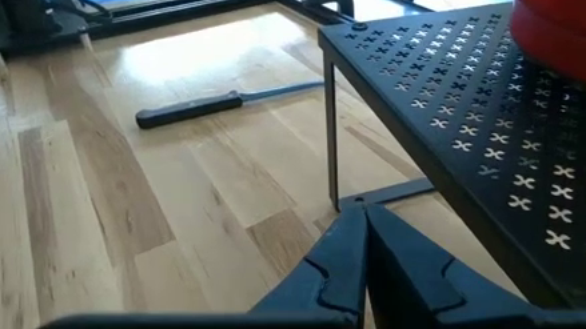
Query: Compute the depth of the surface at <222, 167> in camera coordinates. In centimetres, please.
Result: Looks like 37.9 centimetres.
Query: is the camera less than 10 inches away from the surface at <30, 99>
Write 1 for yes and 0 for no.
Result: 0
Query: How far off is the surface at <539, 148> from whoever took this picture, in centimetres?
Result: Around 14.7 centimetres.
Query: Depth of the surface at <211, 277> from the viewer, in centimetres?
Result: It's 28.6 centimetres away.
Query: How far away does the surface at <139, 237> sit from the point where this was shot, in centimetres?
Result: 31.9 centimetres from the camera.
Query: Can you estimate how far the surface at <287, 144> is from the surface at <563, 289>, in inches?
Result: 12.3 inches
